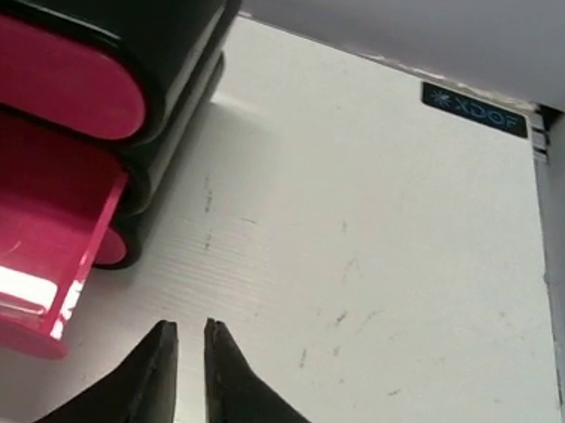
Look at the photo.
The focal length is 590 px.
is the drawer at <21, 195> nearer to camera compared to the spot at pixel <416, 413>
Yes
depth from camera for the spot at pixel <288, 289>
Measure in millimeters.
409 mm
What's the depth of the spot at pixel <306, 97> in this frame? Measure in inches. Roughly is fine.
21 in
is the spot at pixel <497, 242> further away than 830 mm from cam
No
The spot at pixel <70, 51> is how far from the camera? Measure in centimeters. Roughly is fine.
24 cm
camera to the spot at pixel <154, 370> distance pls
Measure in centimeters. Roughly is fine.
10 cm
